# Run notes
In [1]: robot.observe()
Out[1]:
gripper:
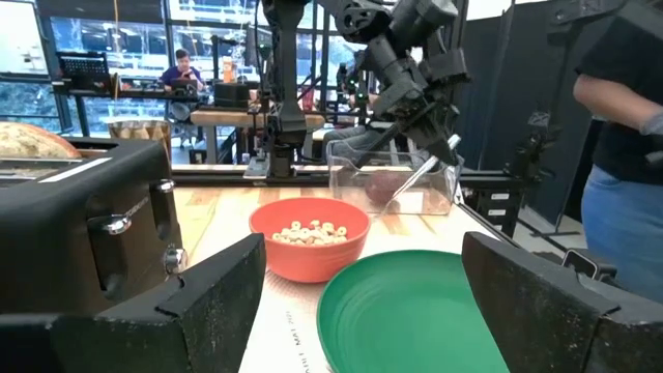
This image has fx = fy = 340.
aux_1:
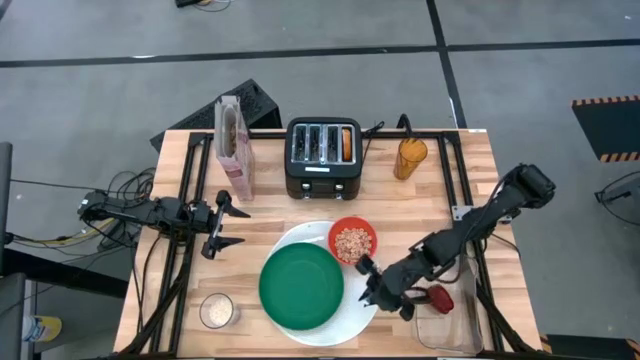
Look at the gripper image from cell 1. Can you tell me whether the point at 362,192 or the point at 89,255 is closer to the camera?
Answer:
the point at 89,255
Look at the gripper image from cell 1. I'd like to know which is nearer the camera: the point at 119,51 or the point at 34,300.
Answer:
the point at 34,300
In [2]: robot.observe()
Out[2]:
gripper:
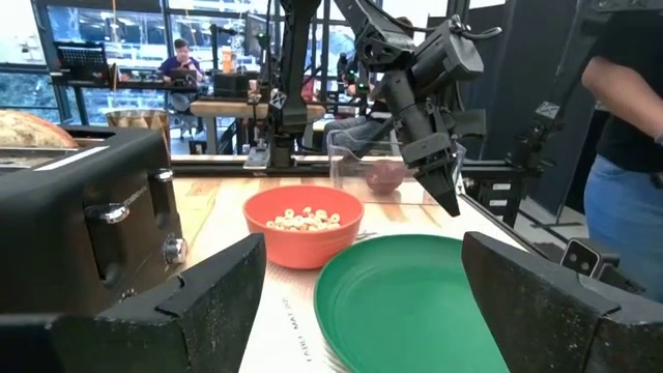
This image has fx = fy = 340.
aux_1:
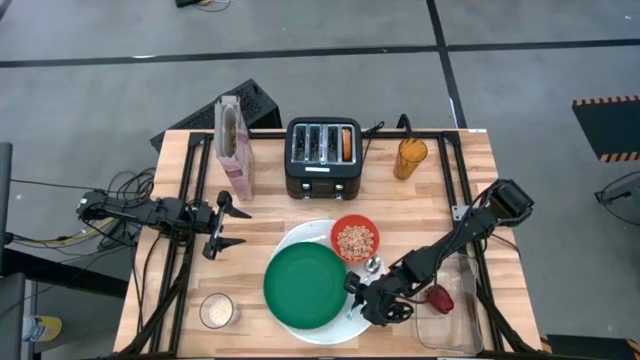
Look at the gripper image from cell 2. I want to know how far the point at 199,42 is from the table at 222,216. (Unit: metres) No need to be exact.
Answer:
~3.5m
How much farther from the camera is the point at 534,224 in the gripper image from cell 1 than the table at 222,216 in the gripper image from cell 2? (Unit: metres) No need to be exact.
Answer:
2.6m
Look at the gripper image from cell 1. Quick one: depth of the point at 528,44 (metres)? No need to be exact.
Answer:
~2.9m
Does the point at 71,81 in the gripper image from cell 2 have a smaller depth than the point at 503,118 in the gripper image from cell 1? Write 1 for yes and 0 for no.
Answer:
1
